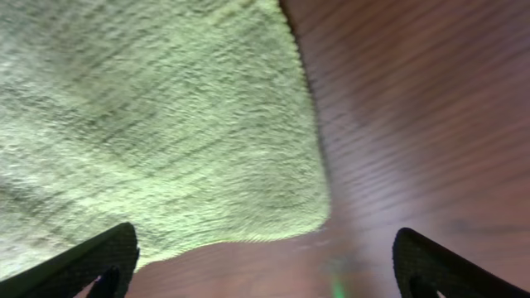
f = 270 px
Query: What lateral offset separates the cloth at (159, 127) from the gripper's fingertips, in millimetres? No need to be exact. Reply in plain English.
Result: I'd say 39 millimetres left.
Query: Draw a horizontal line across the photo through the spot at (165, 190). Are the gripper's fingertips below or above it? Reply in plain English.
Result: The gripper's fingertips appear below the spot at (165, 190) in the photo.
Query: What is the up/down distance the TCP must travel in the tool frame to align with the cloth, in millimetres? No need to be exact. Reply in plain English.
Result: Estimate: 36 millimetres up.
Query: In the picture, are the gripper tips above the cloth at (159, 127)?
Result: No.
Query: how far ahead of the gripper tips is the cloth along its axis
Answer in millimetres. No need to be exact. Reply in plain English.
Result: Estimated 24 millimetres.
